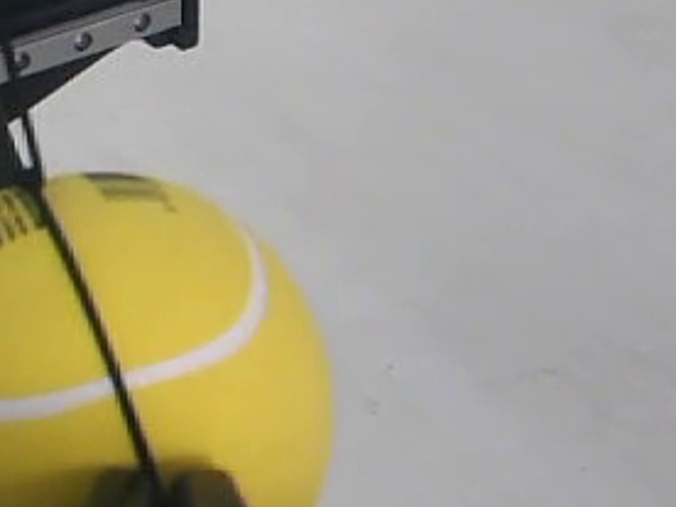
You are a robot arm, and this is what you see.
The z-distance from the camera to the ball located at (89, 405) is 4.3 inches.
Checking the surface at (140, 395) against the surface at (390, 155), the farther from the camera turns out to be the surface at (390, 155).
Given the surface at (598, 344) and the surface at (591, 495), the farther one from the lens is the surface at (598, 344).
Of the surface at (326, 329) and the surface at (569, 449), the one with the larger depth is the surface at (326, 329).
